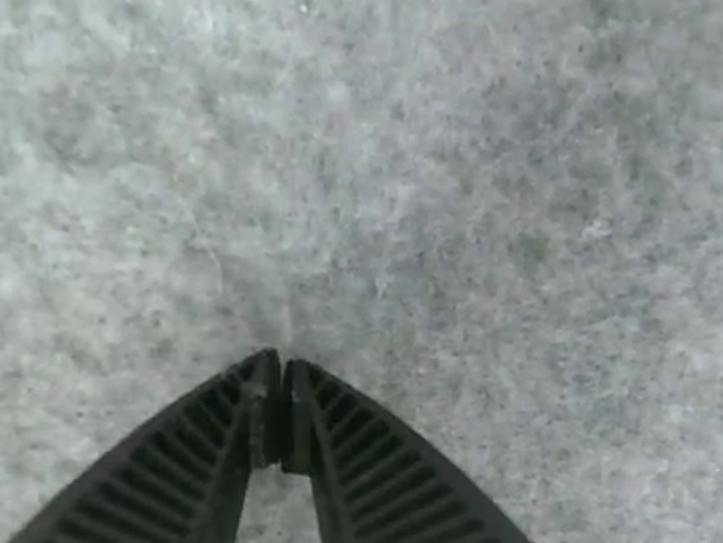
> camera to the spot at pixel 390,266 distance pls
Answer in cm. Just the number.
12.2
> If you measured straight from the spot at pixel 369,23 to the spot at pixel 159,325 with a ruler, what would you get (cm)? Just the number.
5.9
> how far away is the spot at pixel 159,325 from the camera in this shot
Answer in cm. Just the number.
11.7
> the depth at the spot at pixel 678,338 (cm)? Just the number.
13.4
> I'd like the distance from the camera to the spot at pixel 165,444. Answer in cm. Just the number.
9.9
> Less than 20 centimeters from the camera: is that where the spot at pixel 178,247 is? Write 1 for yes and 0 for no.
1
